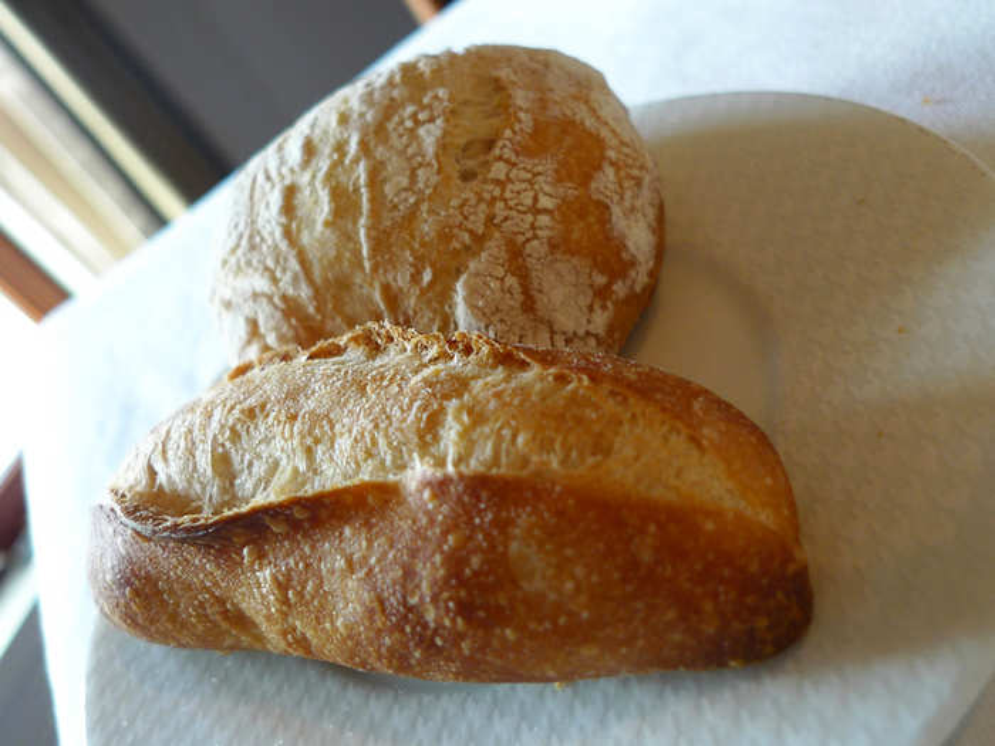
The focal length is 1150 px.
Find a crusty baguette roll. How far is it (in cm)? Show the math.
Location: (455, 517)
Endpoints: (103, 506), (796, 529)
Apparent size = √((796 - 103)² + (529 - 506)²) = 693 px
Actual size ≈ 15.0 cm
Distance = focal length · actual size / apparent size = 1150 · 15.0 / 693 = 24.9 cm
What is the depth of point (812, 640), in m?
0.237
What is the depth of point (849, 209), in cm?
29.5
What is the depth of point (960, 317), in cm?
26.1
